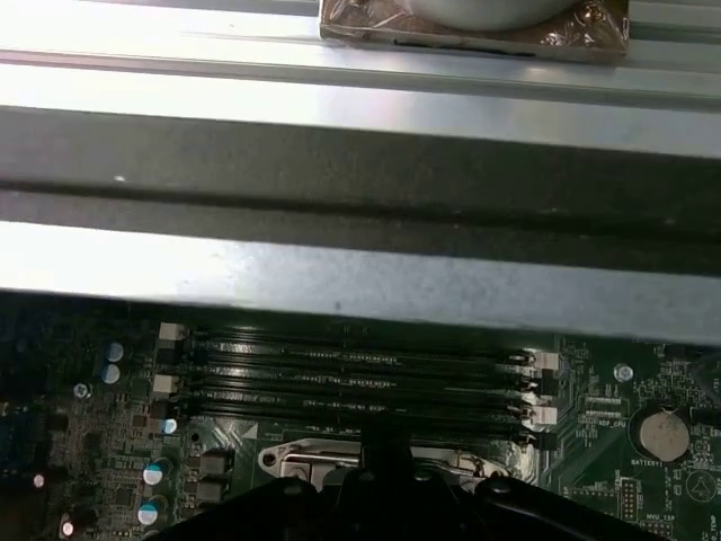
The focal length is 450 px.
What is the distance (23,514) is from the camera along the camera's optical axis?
17.1 cm

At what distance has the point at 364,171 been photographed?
43 mm

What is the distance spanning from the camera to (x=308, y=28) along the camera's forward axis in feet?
0.776

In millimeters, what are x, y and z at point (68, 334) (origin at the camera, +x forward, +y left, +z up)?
(191, 125, -25)

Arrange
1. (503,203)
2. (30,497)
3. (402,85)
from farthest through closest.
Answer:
(402,85)
(30,497)
(503,203)

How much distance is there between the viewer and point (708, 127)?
0.228 m

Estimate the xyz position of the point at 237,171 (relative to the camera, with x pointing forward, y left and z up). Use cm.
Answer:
(4.3, 1.2, 1.0)

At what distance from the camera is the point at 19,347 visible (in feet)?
0.607

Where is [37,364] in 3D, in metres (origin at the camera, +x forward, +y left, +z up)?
(0.187, 0.136, -0.038)

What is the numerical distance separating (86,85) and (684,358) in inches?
12.49

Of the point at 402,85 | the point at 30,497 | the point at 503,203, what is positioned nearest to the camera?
the point at 503,203

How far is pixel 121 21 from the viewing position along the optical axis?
23.8 centimetres

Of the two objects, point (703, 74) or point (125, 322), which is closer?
point (125, 322)

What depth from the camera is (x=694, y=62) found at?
0.236 m

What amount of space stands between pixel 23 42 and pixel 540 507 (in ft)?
1.025

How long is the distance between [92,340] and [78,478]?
2.22 inches

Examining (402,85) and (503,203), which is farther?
(402,85)

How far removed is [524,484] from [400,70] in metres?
0.203

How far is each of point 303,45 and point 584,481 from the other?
9.69 inches

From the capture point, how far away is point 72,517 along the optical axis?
0.179 meters

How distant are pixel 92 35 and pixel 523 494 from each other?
0.287m

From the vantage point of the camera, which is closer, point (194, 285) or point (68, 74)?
point (194, 285)

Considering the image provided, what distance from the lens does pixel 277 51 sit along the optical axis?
23.6cm
